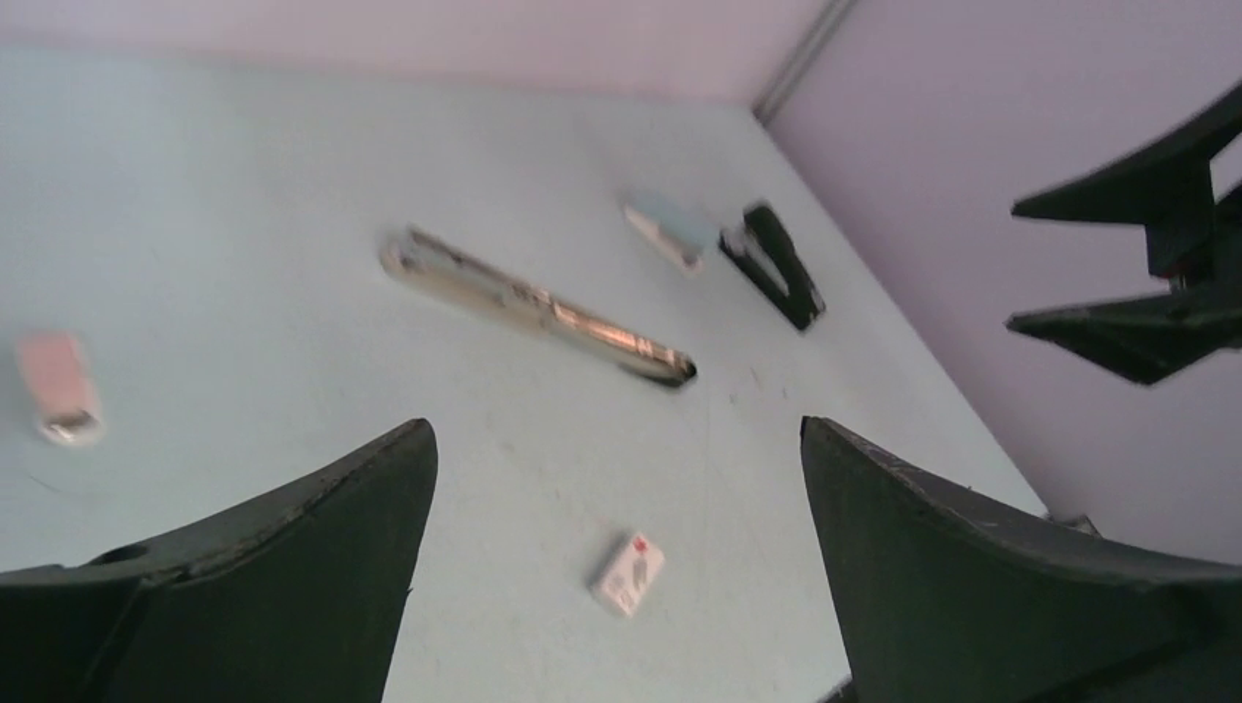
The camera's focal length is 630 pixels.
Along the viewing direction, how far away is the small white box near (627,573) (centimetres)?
44.8 cm
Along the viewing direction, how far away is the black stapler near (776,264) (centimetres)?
70.9 cm
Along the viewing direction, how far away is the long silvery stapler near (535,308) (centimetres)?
53.7 cm
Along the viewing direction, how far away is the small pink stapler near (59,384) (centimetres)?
34.2 cm
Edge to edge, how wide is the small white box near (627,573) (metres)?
0.035 m
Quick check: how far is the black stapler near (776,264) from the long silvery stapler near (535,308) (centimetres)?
30.8 cm
